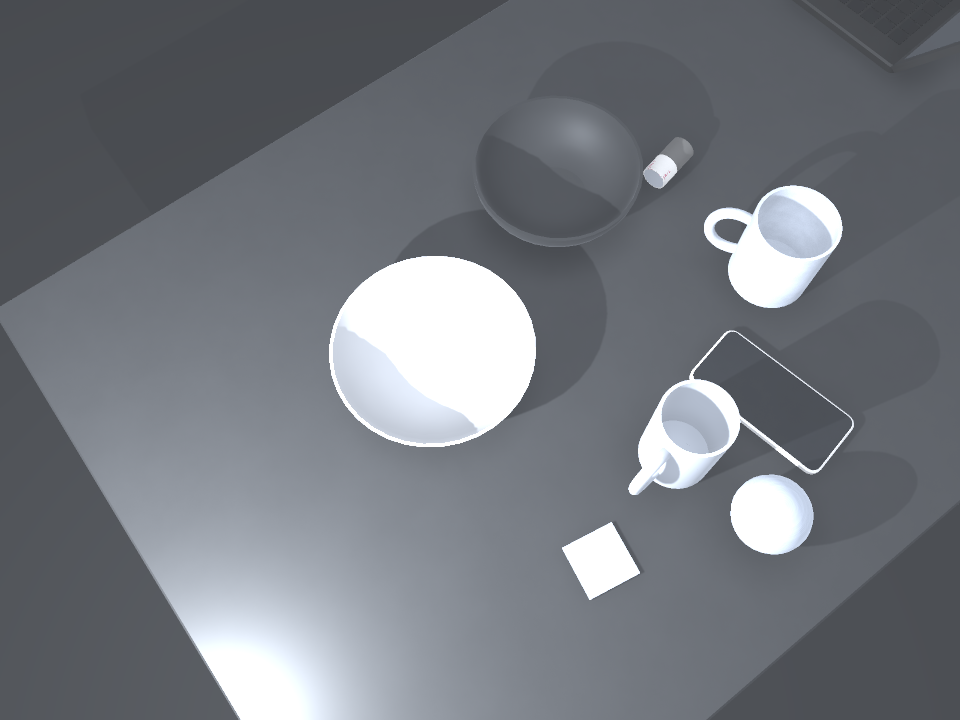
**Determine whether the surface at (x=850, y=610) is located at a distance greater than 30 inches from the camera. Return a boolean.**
true

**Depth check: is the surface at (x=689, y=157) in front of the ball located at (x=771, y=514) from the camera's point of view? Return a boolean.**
false

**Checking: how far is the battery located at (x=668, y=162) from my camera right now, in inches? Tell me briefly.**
About 35.3 inches.

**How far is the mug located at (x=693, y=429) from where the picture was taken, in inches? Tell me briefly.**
Close to 32.1 inches.

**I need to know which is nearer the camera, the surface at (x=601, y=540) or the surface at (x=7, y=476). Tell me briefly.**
Should be the surface at (x=601, y=540).

